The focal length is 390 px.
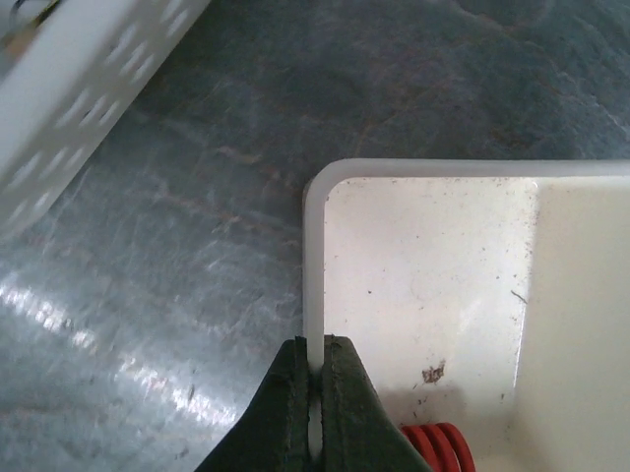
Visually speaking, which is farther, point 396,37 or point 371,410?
point 396,37

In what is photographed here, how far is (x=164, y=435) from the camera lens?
148 mm

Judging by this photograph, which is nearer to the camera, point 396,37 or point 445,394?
point 396,37

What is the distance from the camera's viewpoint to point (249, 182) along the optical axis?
135 mm

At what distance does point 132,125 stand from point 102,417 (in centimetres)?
10.6

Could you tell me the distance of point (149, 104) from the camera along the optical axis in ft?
0.401

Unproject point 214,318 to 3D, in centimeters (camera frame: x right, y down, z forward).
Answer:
(-4.0, 2.9, 14.3)

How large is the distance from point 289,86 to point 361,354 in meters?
0.106

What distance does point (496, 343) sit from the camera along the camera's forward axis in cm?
17.0

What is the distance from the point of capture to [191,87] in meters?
0.124

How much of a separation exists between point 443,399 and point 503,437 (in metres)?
0.038

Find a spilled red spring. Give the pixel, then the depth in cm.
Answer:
(438, 444), 15.0 cm

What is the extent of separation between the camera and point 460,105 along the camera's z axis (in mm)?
148

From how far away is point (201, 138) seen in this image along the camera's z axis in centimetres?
12.8

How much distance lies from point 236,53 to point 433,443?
0.533 feet

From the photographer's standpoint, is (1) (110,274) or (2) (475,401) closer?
(1) (110,274)

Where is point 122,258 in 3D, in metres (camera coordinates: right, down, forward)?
(-0.068, 0.006, 0.130)

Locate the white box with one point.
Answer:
(313,256)

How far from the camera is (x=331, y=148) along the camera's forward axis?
0.459ft
